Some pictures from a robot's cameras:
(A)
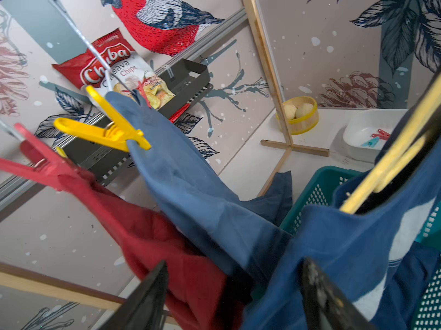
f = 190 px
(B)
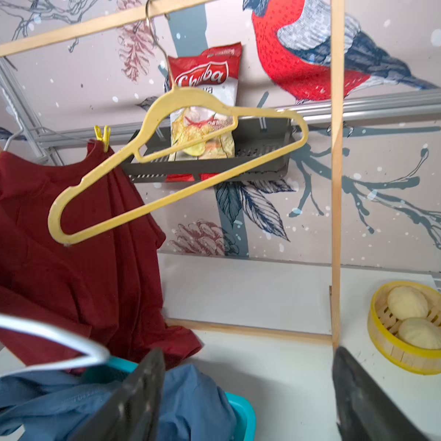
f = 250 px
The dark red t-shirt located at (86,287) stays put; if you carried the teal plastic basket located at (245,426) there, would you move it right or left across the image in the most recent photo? Left
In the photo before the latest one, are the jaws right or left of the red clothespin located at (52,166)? Right
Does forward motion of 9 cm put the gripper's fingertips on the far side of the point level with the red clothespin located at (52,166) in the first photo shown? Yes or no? Yes
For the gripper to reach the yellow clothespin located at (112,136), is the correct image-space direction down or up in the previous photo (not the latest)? Up
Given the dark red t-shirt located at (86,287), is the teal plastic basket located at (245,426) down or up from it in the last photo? Down
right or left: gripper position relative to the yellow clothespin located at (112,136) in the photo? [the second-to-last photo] Right
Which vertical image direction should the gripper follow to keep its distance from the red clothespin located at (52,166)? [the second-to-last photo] Down
